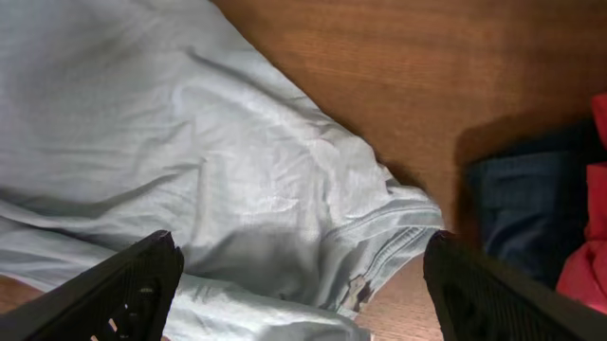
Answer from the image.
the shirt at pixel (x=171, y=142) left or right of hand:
Left.
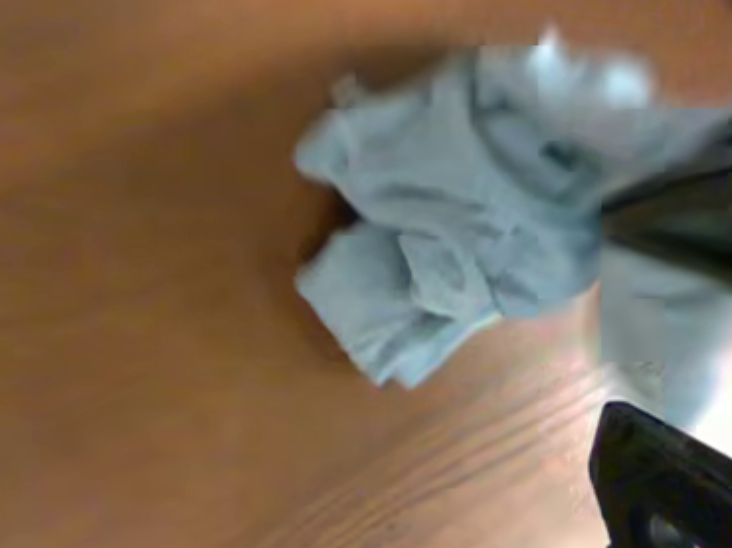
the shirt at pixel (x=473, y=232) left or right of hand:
Right.
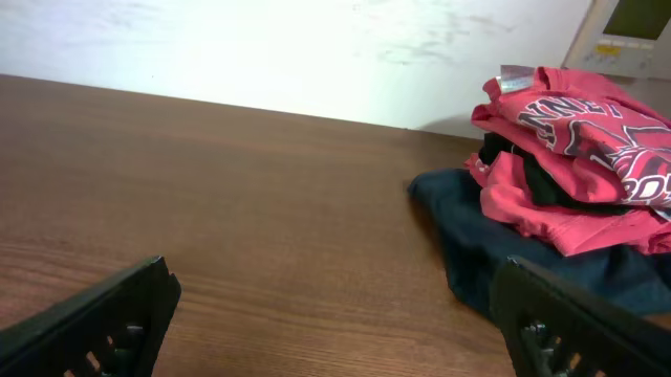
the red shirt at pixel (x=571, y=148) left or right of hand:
Right.
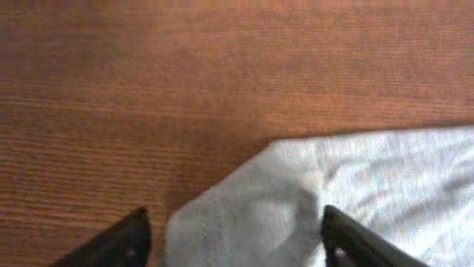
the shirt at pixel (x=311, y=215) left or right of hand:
Right.
